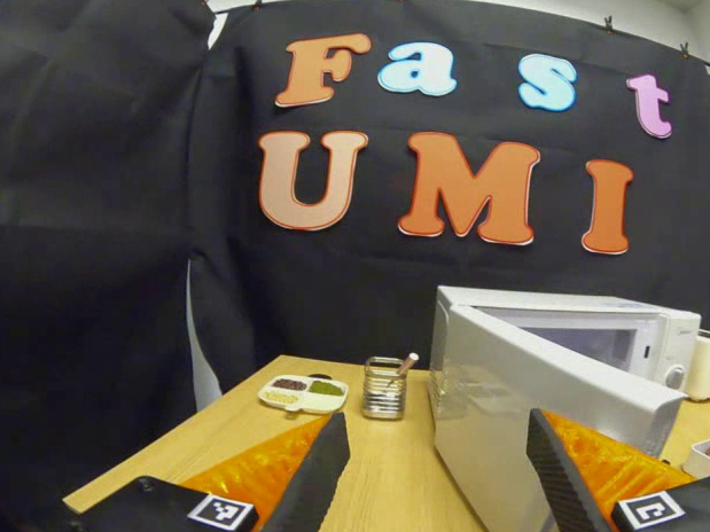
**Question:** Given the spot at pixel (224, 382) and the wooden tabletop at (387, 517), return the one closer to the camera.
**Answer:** The wooden tabletop at (387, 517) sits closer.

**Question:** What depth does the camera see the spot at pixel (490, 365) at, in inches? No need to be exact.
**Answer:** It's 13 inches away.

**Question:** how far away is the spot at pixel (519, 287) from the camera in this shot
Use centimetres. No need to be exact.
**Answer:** I'd estimate 92 centimetres.

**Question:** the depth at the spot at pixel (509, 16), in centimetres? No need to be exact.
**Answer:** Roughly 88 centimetres.

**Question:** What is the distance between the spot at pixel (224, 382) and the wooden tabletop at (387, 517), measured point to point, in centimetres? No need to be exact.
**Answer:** It's about 90 centimetres.

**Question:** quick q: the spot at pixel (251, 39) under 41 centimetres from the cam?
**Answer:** no

